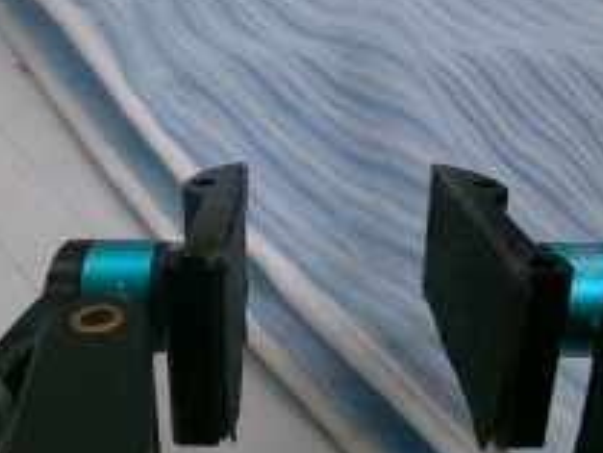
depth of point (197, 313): 7.6 centimetres
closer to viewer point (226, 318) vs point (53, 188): point (226, 318)
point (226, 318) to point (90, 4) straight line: 16.2 centimetres
